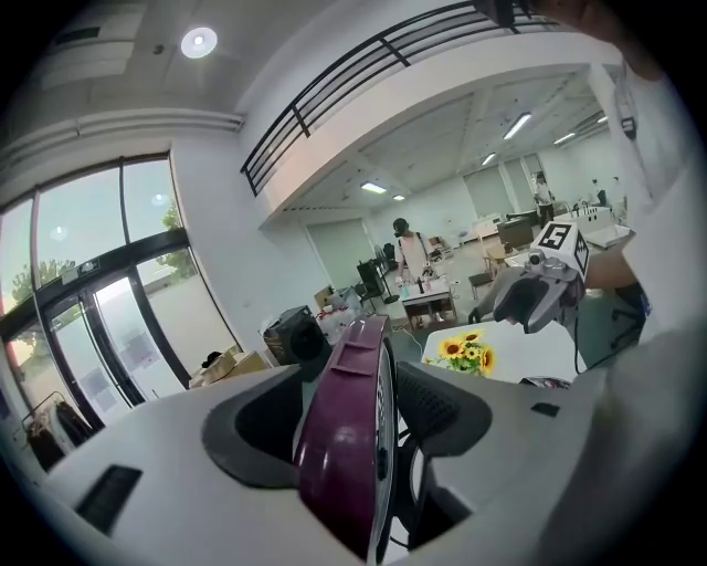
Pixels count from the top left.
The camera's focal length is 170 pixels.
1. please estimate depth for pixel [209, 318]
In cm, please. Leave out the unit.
208.4
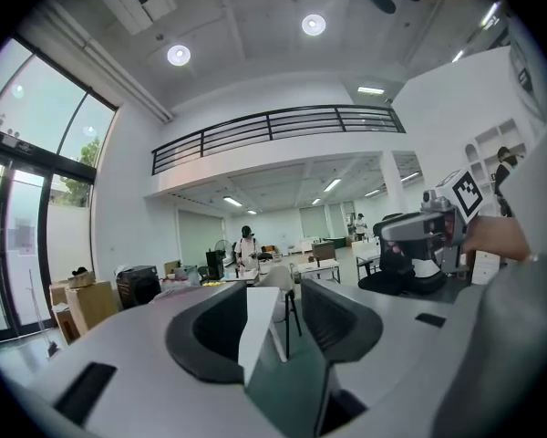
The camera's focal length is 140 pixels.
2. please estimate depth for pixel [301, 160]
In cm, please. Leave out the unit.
235.4
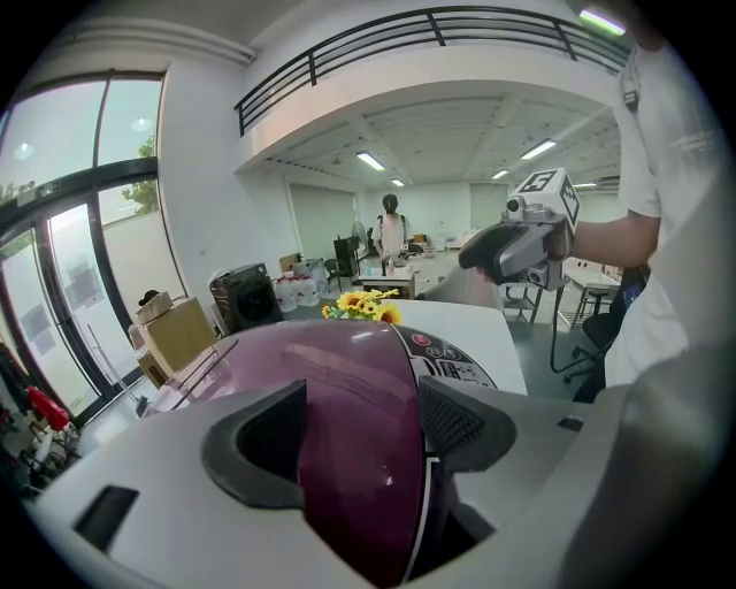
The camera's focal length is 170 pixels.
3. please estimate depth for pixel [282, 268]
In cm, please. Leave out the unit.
334.1
